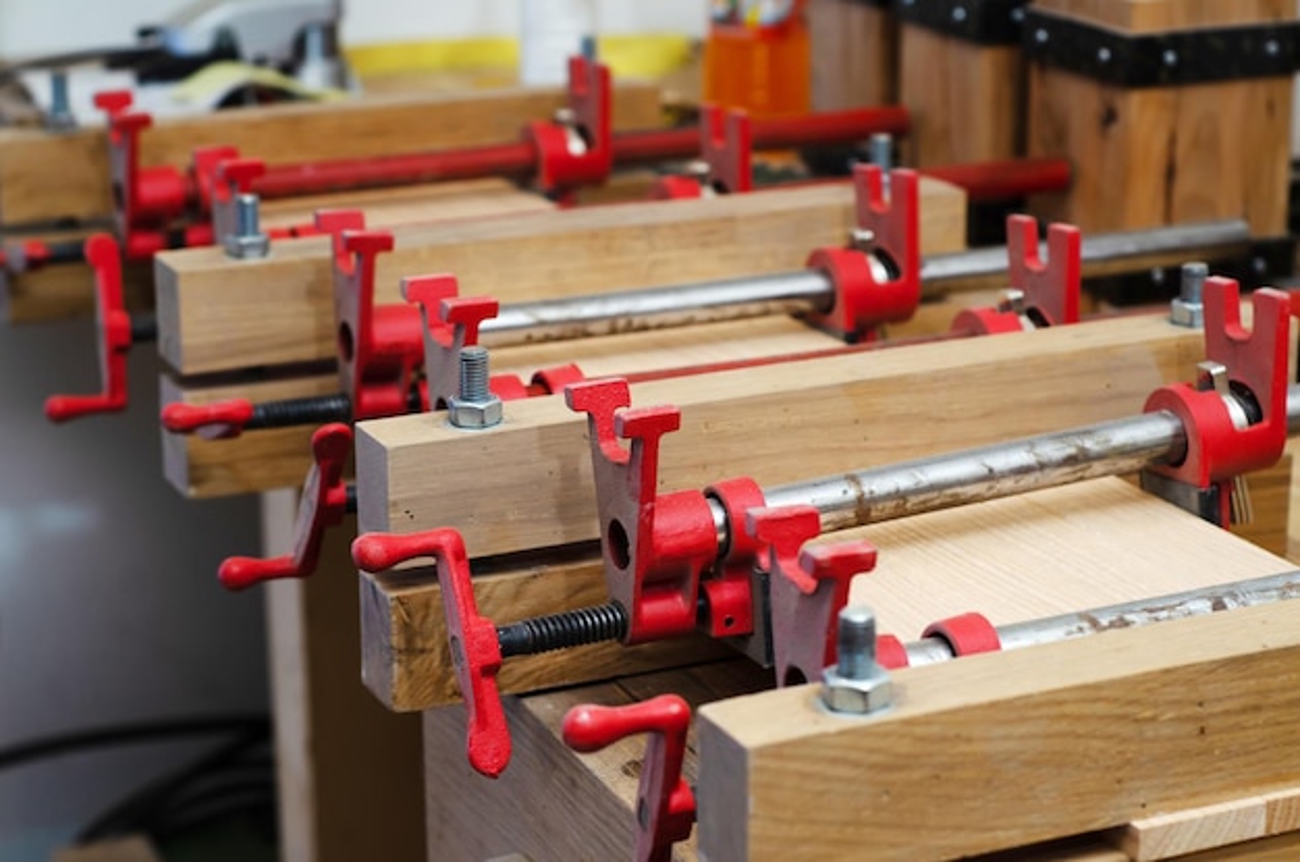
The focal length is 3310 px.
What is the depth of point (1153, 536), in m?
1.85
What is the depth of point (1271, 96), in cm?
255.0
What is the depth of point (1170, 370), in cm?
200.7
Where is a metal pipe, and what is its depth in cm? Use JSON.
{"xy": [794, 289], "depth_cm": 221.3}
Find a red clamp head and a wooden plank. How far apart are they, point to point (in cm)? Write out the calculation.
Red clamp head: pixel (642, 514), depth ≈ 172.6 cm
Wooden plank: pixel (763, 424), depth ≈ 189.4 cm
Difference across the image ≈ 8.3 cm
Depth difference = 189.4 - 172.6 = 16.8 cm
Total distance = sqrt(difference across the image^2 + depth difference^2) = sqrt(8.3^2 + 16.8^2) = 18.7 cm
